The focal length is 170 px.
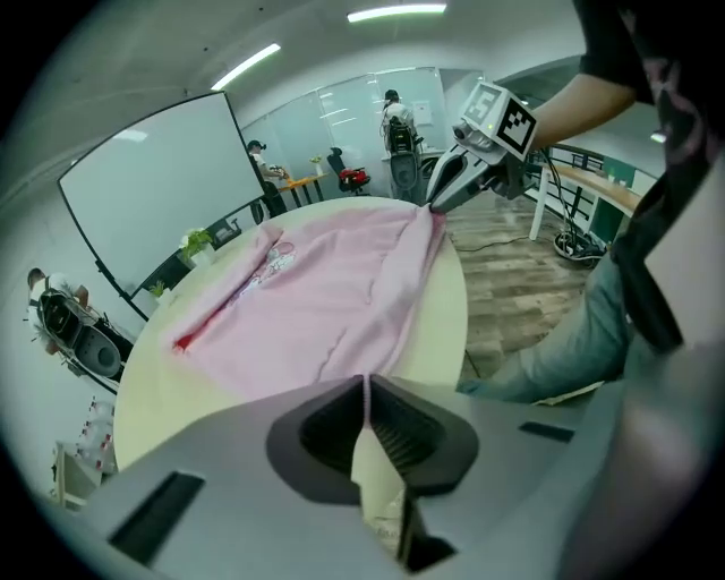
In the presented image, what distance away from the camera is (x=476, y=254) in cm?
129.3

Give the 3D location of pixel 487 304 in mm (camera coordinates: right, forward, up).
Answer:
(793, 941, -72)

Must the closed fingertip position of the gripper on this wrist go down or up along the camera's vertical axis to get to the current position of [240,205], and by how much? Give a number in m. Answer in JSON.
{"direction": "up", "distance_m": 0.677}

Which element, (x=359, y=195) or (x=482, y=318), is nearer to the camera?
(x=482, y=318)

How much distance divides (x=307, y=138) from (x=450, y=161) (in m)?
3.90

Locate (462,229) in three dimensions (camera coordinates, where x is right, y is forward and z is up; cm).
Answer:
(107.0, 161.1, 67.9)

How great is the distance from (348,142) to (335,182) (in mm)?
852

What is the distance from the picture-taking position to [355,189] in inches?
115.28

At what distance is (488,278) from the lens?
1.08 metres

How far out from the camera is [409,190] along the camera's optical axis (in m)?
2.09

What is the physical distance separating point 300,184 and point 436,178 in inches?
103.27

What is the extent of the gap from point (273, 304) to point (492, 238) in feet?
6.20

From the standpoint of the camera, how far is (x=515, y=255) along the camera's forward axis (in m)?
1.15

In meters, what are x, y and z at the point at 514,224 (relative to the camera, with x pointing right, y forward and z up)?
(1.697, 1.454, 0.759)

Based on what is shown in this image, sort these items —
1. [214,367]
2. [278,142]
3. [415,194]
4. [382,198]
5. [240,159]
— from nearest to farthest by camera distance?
1. [214,367]
2. [382,198]
3. [240,159]
4. [415,194]
5. [278,142]

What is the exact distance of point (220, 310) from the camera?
9.70 inches

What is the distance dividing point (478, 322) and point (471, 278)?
1.289 ft

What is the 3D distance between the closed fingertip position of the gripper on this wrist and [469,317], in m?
1.04

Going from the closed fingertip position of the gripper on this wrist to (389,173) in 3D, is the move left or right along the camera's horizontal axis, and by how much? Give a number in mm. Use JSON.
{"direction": "right", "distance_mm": 380}

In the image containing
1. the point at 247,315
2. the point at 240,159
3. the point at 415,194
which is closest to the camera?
the point at 247,315

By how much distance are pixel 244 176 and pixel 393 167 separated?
5.867ft

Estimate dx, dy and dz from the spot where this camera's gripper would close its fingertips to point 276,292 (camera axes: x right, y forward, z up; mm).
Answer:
(-132, 122, 53)

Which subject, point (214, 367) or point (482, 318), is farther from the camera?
point (482, 318)

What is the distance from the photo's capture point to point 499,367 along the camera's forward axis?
2.216 feet

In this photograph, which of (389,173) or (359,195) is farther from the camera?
(359,195)

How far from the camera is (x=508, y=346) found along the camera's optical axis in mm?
727

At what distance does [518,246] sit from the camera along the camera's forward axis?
47.92 inches
